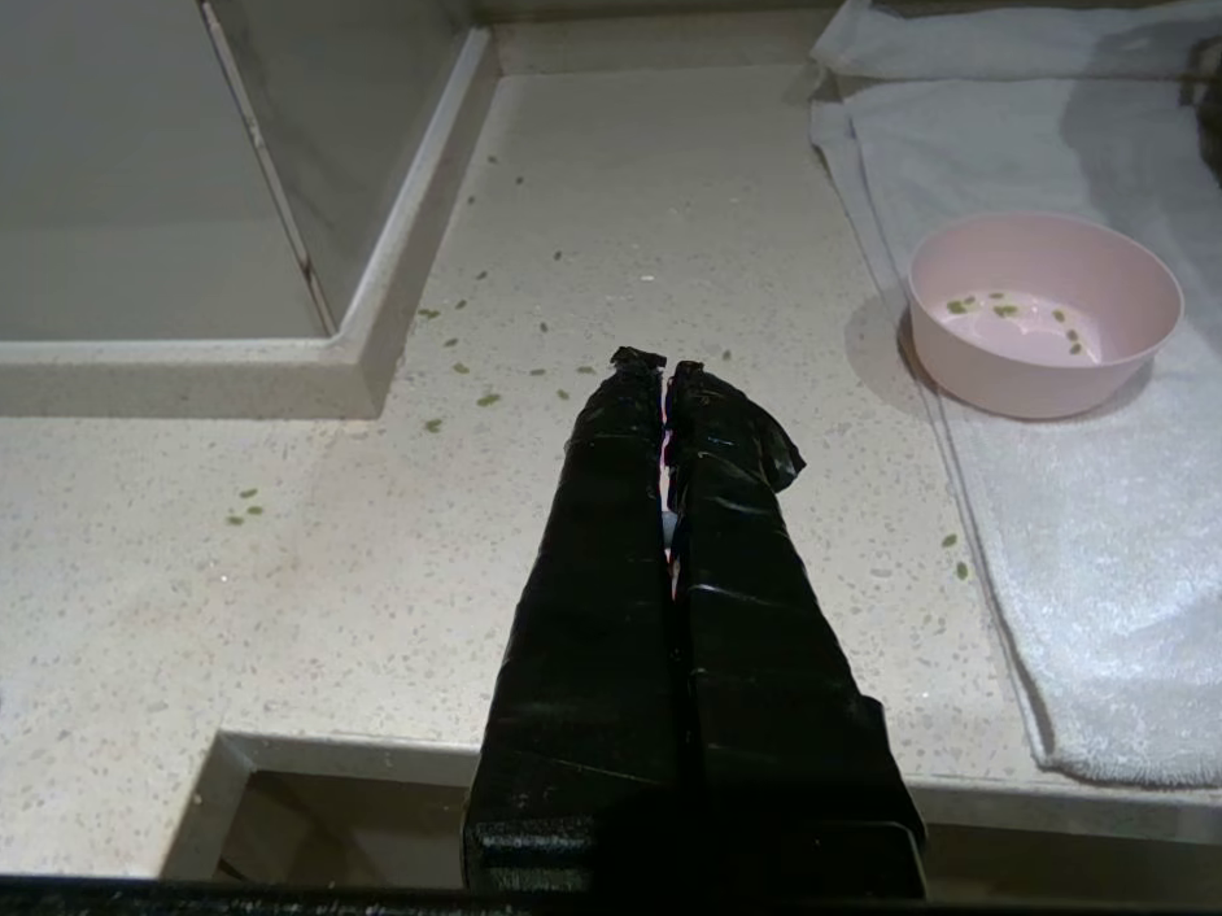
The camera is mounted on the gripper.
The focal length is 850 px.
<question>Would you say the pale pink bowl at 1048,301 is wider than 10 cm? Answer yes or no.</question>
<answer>yes</answer>
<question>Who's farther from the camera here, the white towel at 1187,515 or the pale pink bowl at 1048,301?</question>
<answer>Probably the pale pink bowl.</answer>
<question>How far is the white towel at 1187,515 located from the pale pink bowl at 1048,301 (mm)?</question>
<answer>approx 144 mm</answer>
